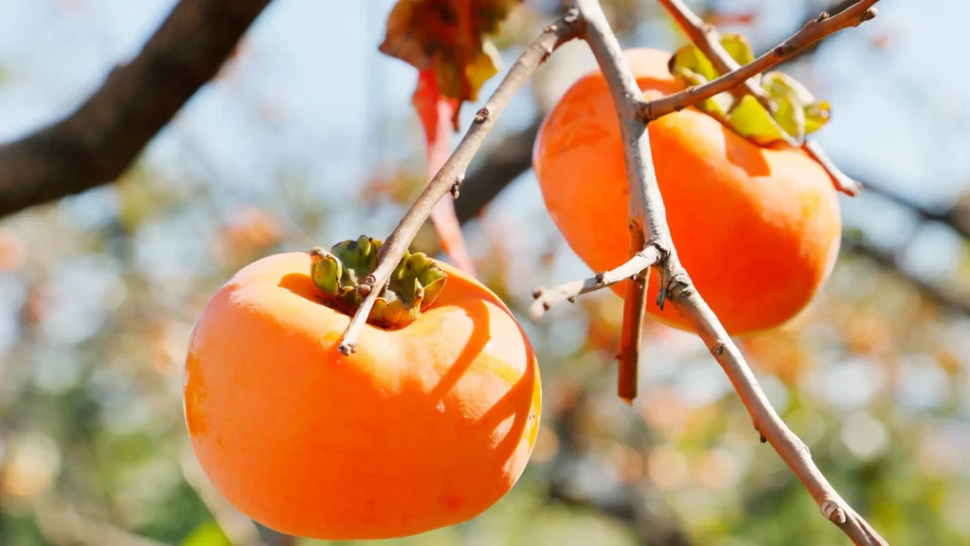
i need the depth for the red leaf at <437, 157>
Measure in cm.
38.9 centimeters.
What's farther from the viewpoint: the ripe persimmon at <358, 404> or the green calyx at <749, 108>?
The green calyx.
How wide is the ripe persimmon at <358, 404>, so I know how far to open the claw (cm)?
7.1 centimeters.
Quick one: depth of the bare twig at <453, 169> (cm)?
26.6 centimeters.
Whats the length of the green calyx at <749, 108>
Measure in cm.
4.2 centimeters.
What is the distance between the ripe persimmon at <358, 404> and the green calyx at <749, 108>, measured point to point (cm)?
14.0 centimeters.
